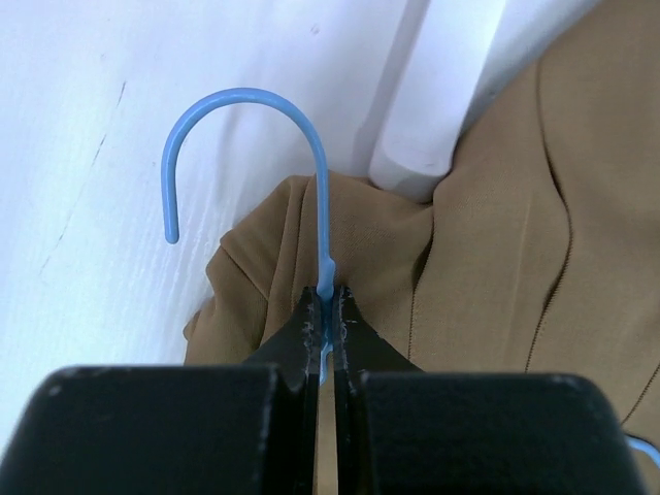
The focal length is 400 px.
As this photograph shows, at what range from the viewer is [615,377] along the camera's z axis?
0.540 ft

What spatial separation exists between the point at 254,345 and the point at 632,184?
0.539ft

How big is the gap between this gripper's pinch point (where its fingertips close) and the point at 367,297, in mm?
18

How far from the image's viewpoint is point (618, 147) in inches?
6.23

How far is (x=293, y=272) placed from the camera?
6.29 inches

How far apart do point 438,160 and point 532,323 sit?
0.08m

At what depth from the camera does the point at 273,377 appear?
0.117 feet

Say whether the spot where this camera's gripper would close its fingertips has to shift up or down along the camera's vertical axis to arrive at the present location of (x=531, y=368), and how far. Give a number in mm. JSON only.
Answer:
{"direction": "down", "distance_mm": 32}

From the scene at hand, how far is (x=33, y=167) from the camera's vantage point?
0.567 feet

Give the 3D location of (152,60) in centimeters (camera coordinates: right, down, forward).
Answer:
(-7.6, -8.0, 16.9)

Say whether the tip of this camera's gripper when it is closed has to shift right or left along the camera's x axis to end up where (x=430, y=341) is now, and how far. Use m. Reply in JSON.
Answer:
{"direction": "right", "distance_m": 0.041}

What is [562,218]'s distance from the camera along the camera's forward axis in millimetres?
160

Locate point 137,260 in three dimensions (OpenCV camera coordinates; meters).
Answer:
(-0.086, 0.005, 0.178)

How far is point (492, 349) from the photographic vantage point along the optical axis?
0.530ft

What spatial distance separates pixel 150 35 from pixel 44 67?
1.84 inches

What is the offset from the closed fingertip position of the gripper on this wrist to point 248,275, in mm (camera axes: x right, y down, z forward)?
(-32, -7, 13)

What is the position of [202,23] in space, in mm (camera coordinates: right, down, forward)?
(-55, -95, 168)

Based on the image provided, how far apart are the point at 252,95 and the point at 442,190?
8.2 cm

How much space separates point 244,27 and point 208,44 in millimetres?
17

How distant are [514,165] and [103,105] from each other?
0.17 meters

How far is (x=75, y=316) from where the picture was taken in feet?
0.59

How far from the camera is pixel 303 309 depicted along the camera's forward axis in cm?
11.9
